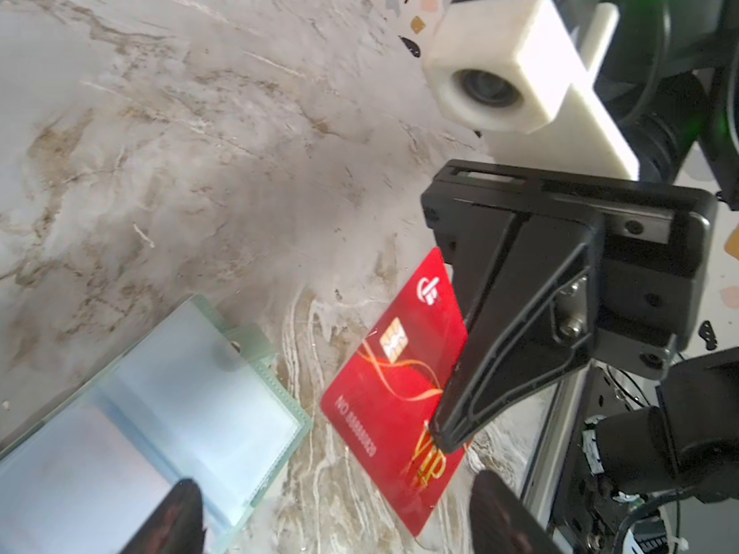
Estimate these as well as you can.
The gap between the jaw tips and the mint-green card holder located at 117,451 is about 16.1 centimetres.
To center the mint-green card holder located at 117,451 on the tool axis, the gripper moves 10.0 centimetres left and 8.8 centimetres down.
